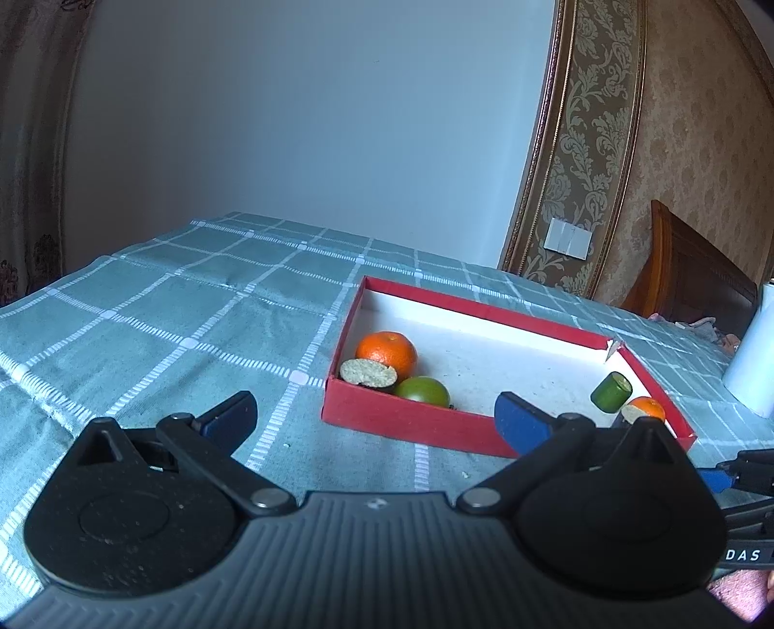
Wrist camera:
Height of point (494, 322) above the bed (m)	0.021
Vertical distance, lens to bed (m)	0.150
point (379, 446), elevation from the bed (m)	0.000
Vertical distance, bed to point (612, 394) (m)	0.020
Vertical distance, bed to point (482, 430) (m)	0.023
